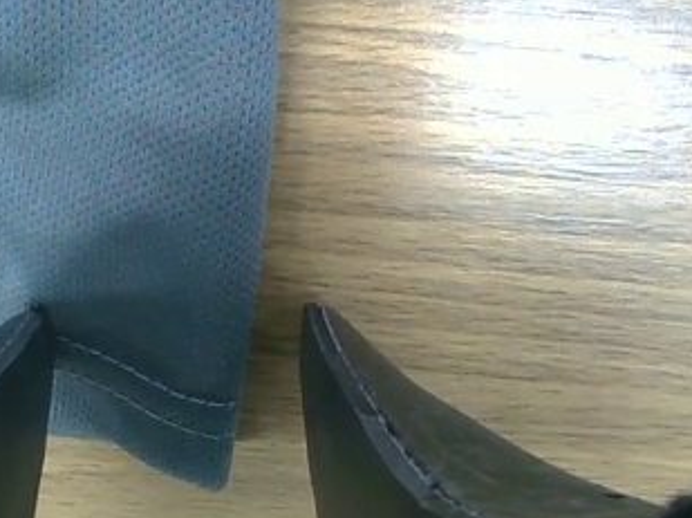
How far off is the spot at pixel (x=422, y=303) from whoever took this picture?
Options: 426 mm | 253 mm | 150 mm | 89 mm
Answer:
150 mm
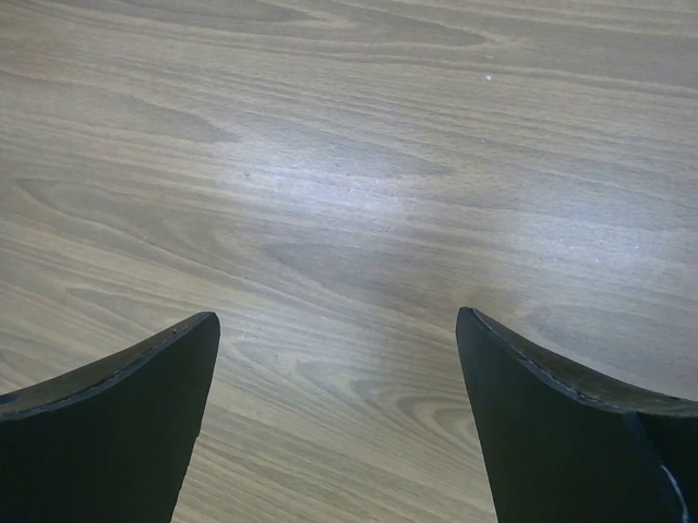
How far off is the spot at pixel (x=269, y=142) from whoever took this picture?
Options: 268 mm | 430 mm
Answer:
268 mm
